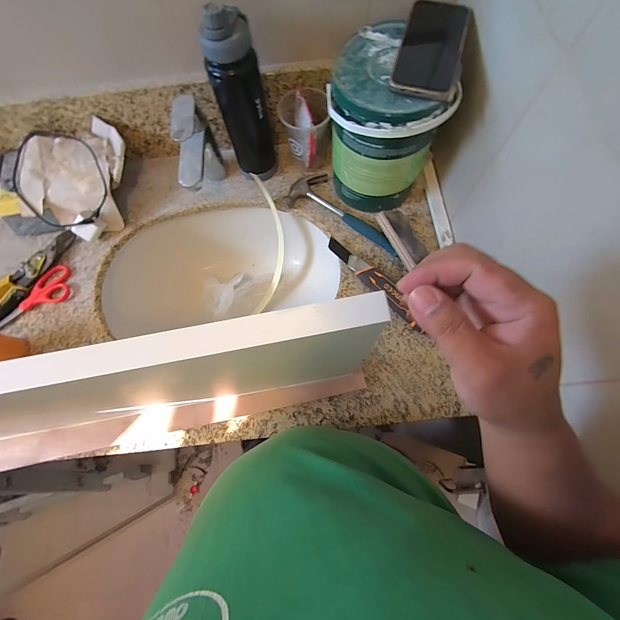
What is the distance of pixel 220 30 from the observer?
0.40 meters

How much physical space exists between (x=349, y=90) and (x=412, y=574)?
50.4 centimetres

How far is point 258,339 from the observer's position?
0.646 ft

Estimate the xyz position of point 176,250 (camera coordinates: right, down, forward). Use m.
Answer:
(-0.299, -0.135, 0.686)

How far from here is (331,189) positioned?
2.041 ft

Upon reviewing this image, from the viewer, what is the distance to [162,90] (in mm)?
532

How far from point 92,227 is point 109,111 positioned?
21.1 centimetres

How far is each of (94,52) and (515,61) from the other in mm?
688

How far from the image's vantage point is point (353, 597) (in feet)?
0.56

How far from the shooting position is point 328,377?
49.9 cm

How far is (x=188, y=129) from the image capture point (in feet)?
1.54

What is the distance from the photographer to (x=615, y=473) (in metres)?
0.28

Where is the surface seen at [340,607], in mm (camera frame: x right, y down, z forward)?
(17, 165, 170)

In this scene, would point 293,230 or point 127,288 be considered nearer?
point 127,288

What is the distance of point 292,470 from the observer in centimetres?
29.4

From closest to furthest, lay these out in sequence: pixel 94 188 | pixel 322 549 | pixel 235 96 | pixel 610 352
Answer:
pixel 322 549
pixel 610 352
pixel 235 96
pixel 94 188

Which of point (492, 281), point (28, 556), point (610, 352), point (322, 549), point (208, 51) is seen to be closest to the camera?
point (492, 281)

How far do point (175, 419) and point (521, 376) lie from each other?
470 mm

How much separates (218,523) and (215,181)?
1.975 feet

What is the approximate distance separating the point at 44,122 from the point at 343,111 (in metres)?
0.56

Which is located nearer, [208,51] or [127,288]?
[208,51]

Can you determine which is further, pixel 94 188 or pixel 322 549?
pixel 94 188

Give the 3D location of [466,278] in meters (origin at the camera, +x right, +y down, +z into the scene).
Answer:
(0.093, -0.019, 0.181)
